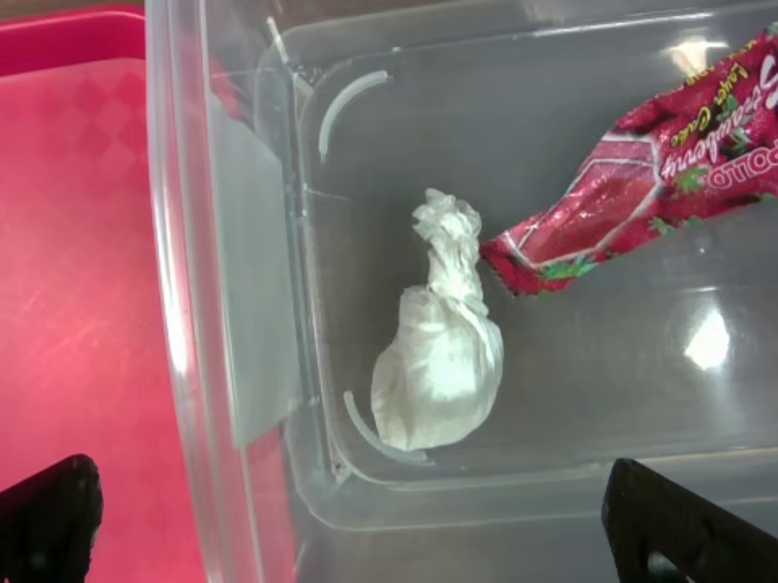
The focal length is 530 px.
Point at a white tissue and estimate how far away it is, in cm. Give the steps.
Location: (438, 347)
Opposite edges: (418, 449), (478, 212)
Size in pixels = sqrt((478 - 418)^2 + (449 - 212)^2) = 244 px
True size ≈ 8.2 cm
Distance = focal length * true size / size in pixels = 530 * 8.2 / 244 = 17.8 cm
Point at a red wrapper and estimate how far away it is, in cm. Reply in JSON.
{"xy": [673, 154], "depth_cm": 18.2}
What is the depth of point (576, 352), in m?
0.197
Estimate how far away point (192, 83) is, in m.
0.112
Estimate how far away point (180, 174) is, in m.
0.107
